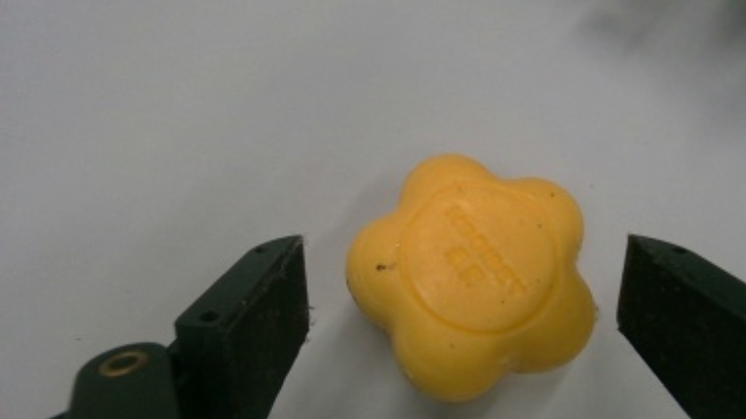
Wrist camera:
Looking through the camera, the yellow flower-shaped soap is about 4.0 inches away.
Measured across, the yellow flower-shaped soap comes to 2.3 inches.
